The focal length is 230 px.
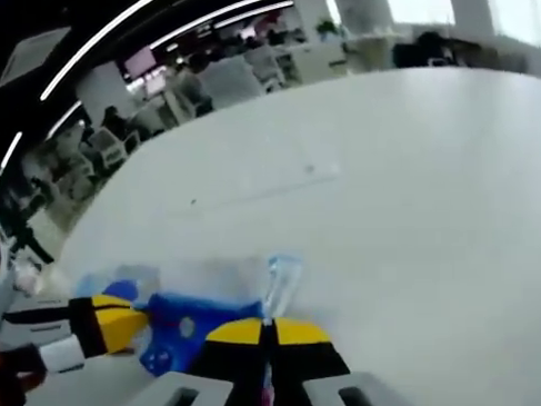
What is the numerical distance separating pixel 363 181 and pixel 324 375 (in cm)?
27.3

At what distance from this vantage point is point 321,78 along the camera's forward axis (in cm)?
261.9

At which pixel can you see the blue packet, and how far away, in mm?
[186,333], 136 mm

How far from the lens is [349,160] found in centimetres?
34.0

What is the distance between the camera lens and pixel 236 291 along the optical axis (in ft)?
0.763

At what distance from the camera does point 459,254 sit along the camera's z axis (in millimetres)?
173

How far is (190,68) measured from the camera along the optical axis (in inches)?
85.47

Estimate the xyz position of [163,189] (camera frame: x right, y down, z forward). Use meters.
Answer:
(-0.231, -0.031, 0.476)

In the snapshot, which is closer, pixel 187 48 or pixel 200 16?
pixel 187 48

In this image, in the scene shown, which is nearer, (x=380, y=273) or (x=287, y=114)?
(x=380, y=273)

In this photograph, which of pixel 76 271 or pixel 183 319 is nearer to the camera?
pixel 183 319

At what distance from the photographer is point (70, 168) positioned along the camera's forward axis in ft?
10.286

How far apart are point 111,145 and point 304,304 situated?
3117 millimetres

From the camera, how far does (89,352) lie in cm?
9.6

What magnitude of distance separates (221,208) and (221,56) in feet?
8.130

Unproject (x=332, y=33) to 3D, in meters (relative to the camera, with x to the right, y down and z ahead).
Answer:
(0.828, -2.243, 2.453)

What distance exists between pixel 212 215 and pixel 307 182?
0.478 feet

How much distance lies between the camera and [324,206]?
0.285 metres
